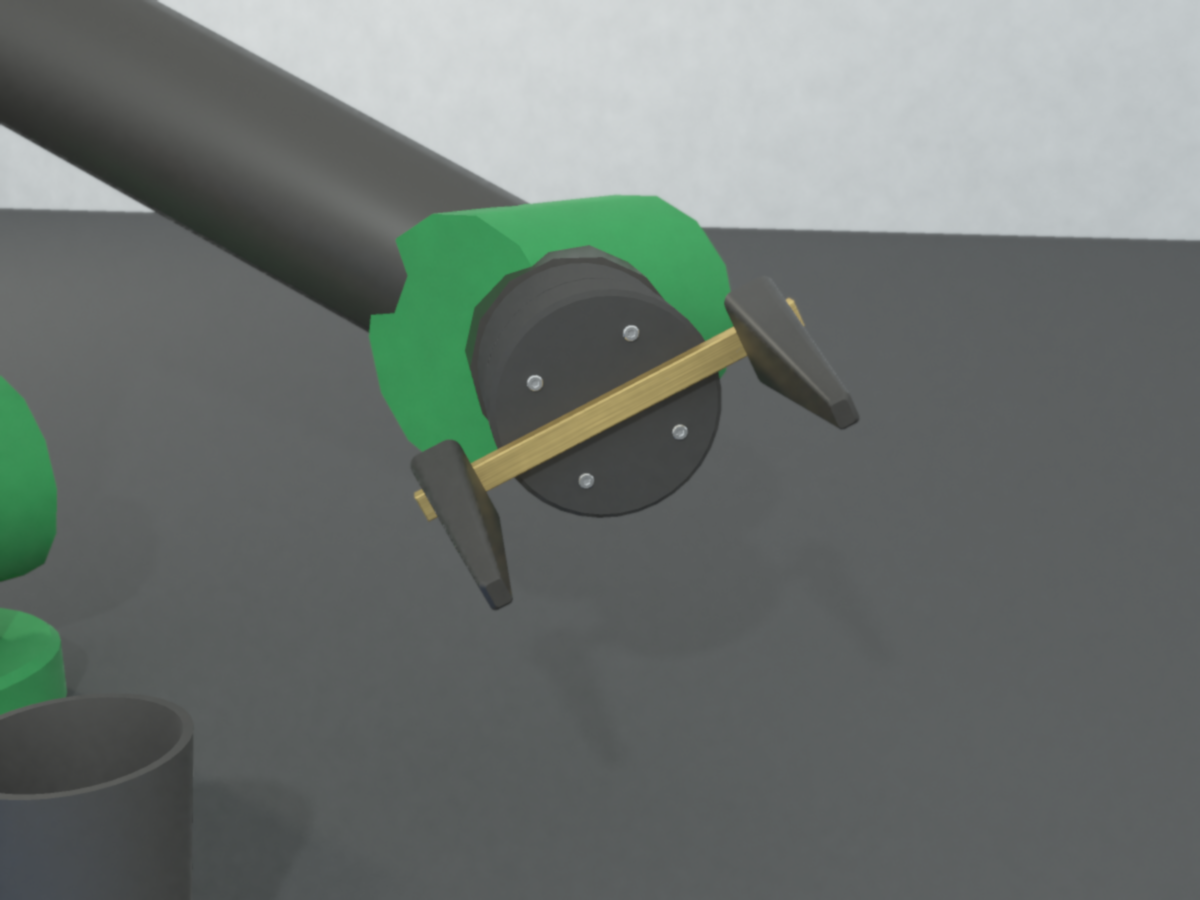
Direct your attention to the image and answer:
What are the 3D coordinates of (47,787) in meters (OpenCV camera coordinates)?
(-0.168, 0.103, 0.431)

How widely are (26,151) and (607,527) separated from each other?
3.428 meters

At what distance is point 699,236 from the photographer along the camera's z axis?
0.587m

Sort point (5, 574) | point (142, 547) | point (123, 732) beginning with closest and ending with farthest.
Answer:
1. point (123, 732)
2. point (5, 574)
3. point (142, 547)

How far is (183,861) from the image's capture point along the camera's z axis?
40.8cm

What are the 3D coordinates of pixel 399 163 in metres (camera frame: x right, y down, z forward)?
(-0.079, -0.113, 0.560)

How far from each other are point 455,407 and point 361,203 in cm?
8.8

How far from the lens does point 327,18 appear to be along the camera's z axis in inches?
131.91

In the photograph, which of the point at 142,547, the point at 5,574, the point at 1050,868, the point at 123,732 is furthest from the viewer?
the point at 142,547

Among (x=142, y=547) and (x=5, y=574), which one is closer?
(x=5, y=574)

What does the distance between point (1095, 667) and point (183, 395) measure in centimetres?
97.4

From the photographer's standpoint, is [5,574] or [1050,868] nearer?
[1050,868]

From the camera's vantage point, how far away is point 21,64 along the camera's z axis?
57.0 cm

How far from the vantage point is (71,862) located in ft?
1.242

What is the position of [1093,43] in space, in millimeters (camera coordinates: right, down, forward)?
(916, -754, 2627)

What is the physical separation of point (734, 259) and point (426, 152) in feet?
6.277

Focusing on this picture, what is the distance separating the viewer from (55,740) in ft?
1.415

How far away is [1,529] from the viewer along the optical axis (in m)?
0.640

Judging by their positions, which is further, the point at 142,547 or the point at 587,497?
the point at 142,547

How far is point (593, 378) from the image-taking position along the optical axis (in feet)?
1.469

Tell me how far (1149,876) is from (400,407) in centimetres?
33.6

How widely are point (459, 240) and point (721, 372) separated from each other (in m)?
0.132

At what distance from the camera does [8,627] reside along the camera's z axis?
696 mm
